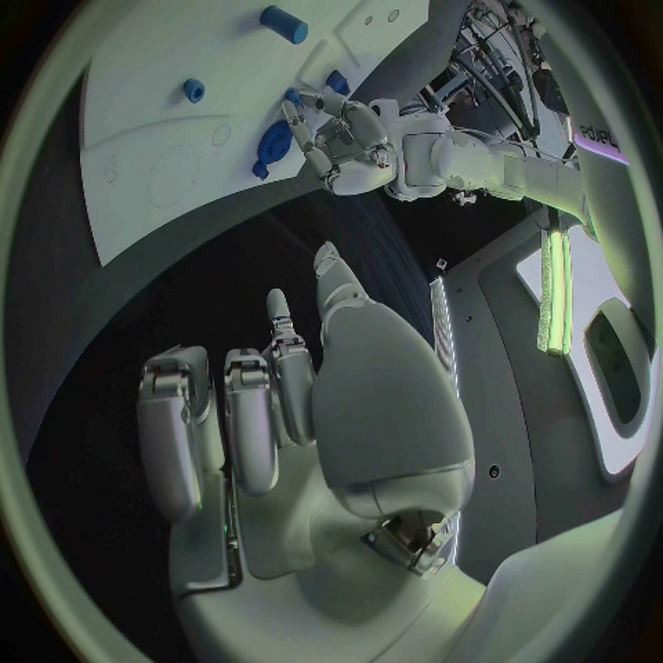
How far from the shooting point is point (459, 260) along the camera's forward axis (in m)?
2.173

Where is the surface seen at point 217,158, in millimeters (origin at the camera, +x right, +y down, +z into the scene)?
(-127, -162, 158)

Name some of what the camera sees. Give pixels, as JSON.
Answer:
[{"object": "board", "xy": [154, 167]}]

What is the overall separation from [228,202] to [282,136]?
0.126 metres

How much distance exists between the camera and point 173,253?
8.46 inches

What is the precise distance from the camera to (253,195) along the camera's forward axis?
307mm

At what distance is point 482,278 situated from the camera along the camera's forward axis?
1.739m

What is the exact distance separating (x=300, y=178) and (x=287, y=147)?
213 mm

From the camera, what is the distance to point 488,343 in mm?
1330

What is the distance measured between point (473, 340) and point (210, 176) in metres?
2.040

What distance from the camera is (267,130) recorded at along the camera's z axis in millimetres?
185

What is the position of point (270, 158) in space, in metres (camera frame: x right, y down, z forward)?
(-0.083, -0.204, 0.220)

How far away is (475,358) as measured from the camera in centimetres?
135.5

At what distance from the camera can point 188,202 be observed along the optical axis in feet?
0.559
